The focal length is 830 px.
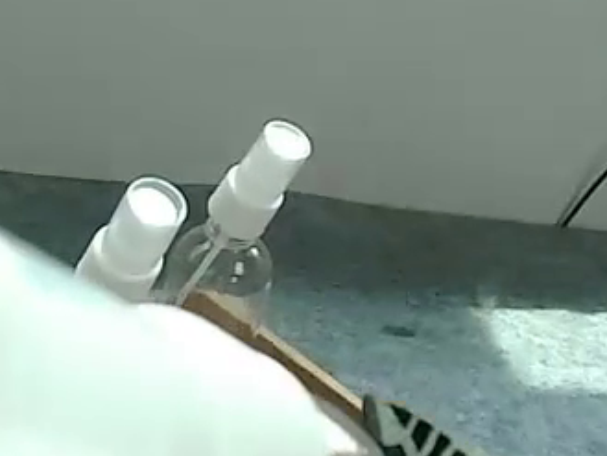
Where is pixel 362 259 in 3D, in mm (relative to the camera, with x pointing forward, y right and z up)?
(506, 36, -19)

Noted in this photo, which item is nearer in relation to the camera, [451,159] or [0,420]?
[0,420]

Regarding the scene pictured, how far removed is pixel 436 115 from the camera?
1.752 feet

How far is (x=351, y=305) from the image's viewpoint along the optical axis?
464 millimetres

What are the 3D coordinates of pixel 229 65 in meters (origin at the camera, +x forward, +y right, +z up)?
(0.482, -0.043, 0.094)

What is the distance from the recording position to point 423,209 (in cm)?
57.8

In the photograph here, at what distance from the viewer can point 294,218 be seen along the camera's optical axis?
523mm

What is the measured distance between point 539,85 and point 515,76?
0.019 meters

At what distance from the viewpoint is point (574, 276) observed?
0.555m

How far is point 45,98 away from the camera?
18.34 inches

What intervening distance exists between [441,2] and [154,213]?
0.316m

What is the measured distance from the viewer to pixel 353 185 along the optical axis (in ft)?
1.810

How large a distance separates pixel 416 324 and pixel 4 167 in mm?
255

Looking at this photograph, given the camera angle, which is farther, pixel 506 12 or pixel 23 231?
pixel 506 12

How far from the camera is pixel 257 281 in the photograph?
31.0cm

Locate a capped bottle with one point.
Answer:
(61, 421)

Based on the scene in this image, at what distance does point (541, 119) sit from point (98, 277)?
1.275 ft

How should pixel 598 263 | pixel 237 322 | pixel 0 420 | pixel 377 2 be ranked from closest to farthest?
pixel 0 420 → pixel 237 322 → pixel 377 2 → pixel 598 263
